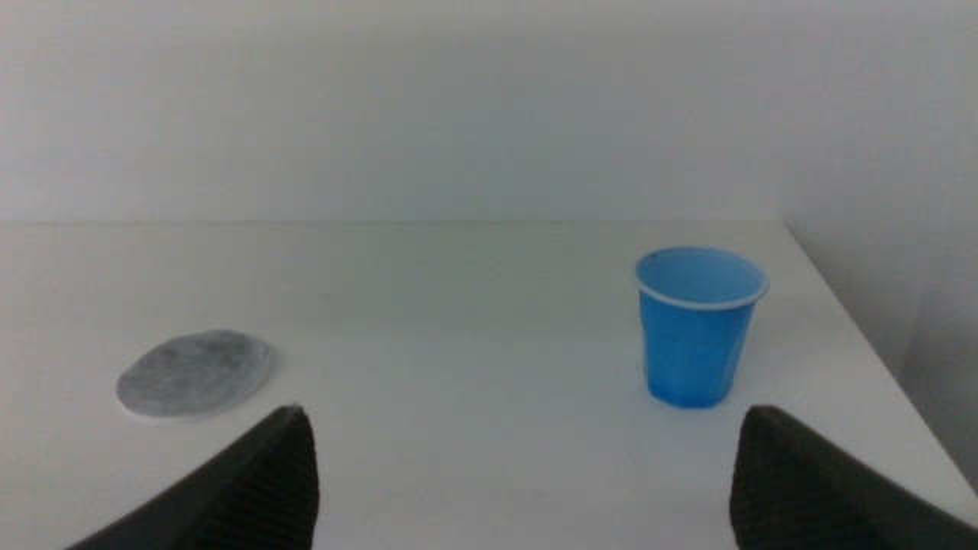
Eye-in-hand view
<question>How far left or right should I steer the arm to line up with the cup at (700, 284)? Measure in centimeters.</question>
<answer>Right 11.7 centimeters.</answer>
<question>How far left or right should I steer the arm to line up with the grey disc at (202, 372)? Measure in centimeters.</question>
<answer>Left 18.8 centimeters.</answer>
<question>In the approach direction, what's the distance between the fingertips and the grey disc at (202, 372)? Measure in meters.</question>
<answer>0.290 meters.</answer>
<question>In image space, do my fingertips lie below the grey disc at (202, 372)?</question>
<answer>Yes.</answer>
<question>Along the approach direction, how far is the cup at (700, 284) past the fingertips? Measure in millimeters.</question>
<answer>279 millimeters.</answer>
